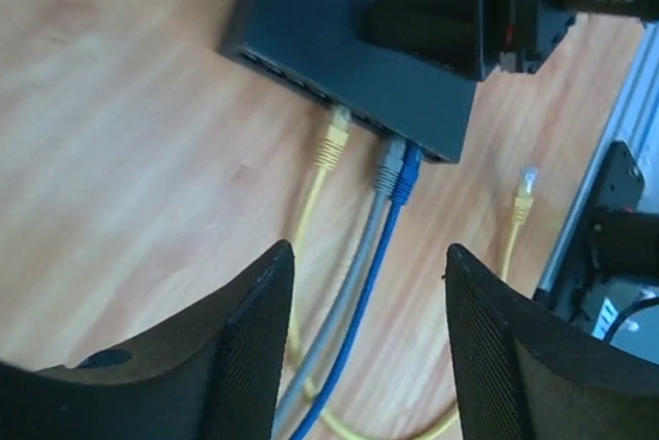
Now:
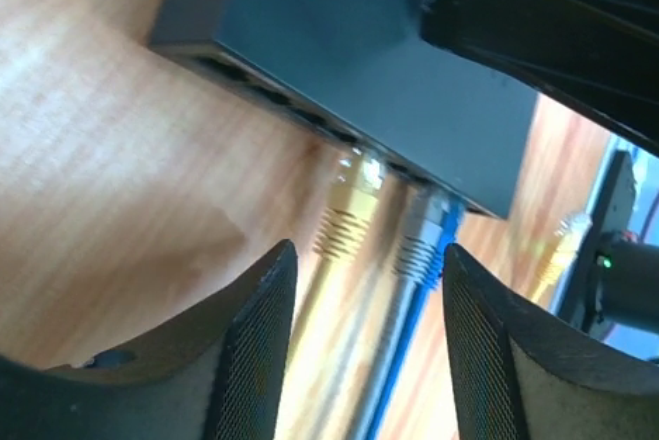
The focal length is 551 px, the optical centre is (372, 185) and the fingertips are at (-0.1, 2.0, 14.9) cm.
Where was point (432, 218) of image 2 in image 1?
[394, 154]
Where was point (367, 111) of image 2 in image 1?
[334, 79]
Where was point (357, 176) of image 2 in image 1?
[333, 119]
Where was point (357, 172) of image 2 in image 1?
[332, 117]
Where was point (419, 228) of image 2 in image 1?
[385, 159]
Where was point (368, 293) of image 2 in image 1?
[353, 200]
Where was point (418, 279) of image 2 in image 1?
[387, 192]
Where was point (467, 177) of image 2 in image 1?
[413, 126]
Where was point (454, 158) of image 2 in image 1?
[402, 114]
